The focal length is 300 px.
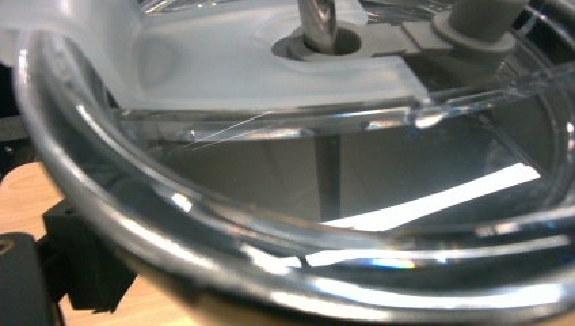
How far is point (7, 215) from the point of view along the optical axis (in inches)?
12.87

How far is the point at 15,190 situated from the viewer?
34.9 centimetres

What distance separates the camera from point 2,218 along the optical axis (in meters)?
0.324
